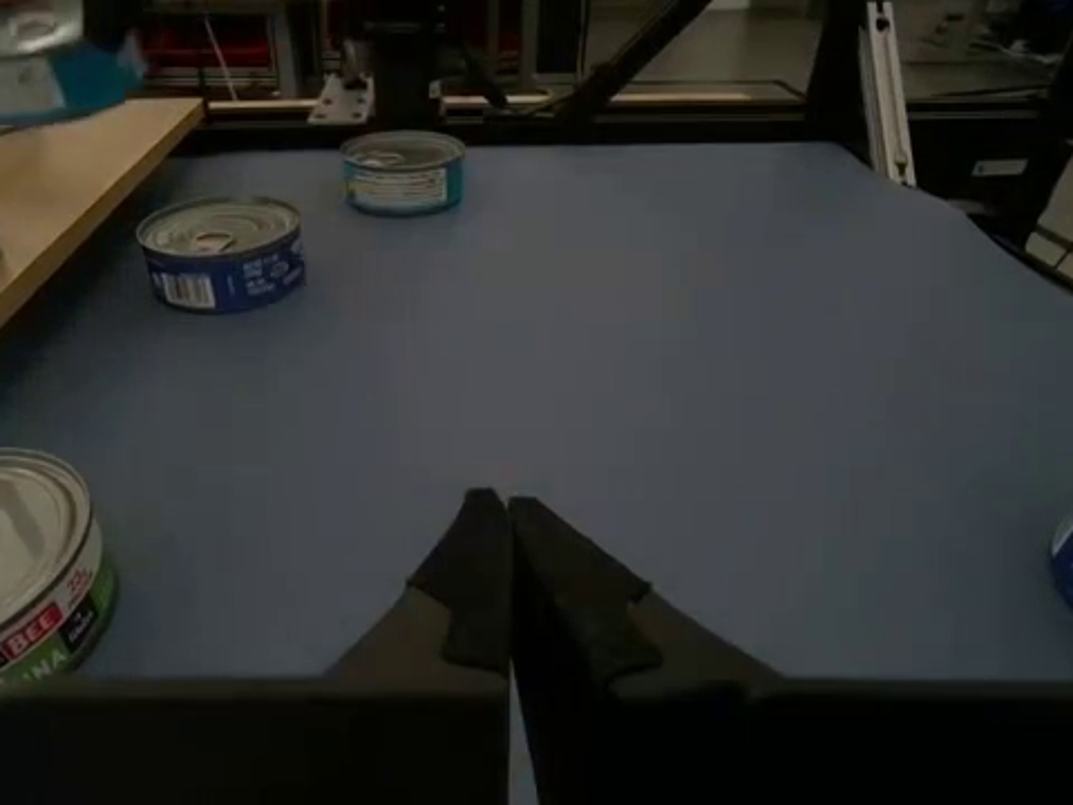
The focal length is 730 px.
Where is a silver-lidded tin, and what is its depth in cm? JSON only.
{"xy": [399, 164], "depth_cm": 47.5}
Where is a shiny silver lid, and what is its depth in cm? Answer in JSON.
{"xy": [206, 226], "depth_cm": 38.6}
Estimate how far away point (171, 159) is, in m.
0.584
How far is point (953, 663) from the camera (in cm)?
20.2
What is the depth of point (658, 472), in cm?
26.9
